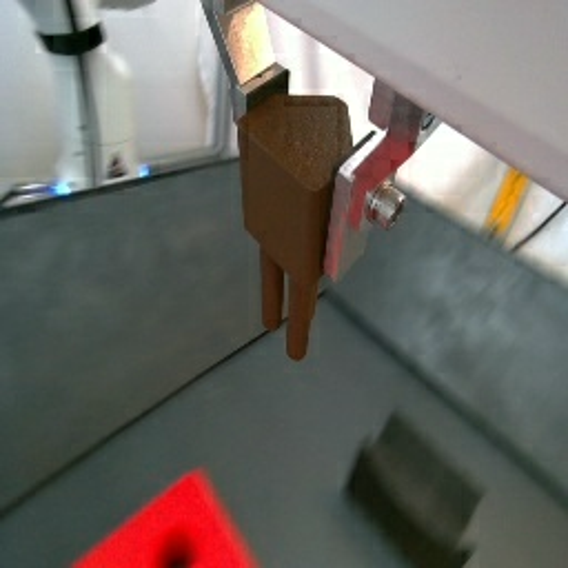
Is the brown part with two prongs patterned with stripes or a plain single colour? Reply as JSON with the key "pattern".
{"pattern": "plain single colour"}
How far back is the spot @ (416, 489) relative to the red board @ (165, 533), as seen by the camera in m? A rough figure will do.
0.12
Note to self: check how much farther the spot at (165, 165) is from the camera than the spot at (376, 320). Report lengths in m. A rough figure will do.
0.36
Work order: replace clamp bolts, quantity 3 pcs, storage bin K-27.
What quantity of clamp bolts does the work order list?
3 pcs
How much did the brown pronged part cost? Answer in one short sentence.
The photo can't show what it cost.
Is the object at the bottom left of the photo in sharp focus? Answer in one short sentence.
No, it looks blurry.
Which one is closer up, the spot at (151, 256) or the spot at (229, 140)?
spot at (151, 256)
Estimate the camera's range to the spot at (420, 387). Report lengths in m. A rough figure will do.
0.54
